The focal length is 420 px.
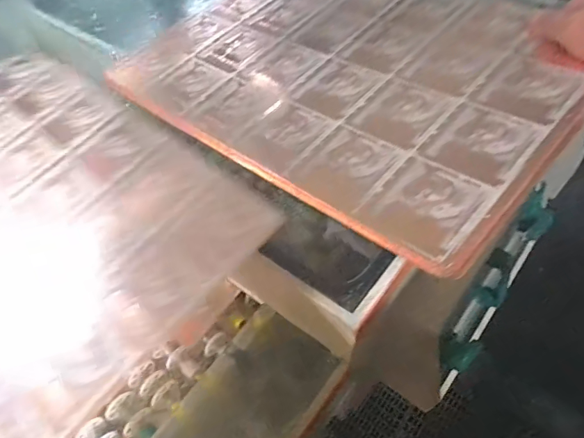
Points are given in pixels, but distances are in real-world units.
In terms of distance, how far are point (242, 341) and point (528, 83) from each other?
0.41 m

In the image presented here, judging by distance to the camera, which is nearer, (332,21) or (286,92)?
(286,92)

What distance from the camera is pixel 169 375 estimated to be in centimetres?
54.5

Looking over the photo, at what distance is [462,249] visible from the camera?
12.76 inches

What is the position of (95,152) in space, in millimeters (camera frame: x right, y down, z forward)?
(-213, -71, 467)

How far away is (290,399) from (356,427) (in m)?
0.88

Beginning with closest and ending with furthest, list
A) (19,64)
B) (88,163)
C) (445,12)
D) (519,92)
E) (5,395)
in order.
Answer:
(5,395)
(519,92)
(88,163)
(445,12)
(19,64)

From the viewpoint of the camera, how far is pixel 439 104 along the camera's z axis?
16.68 inches

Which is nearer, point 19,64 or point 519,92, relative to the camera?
point 519,92

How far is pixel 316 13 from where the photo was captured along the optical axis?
1.906ft

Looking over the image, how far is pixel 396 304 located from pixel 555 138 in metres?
0.59

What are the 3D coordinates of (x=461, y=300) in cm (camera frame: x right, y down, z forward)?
(31.4, 15.2, 76.5)

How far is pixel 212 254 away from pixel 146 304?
72mm

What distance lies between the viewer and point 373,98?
44.8 cm

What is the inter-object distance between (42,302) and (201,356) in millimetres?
243

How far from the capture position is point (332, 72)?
0.49 meters

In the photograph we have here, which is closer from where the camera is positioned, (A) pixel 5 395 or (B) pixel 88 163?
(A) pixel 5 395

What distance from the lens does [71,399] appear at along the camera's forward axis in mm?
323

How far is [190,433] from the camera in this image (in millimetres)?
457

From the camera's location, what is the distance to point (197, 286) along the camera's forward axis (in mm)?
373

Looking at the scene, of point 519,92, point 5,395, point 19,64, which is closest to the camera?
point 5,395

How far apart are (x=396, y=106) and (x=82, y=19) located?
56.3cm

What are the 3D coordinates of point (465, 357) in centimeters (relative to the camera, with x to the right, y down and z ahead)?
(26.4, 21.1, 62.3)
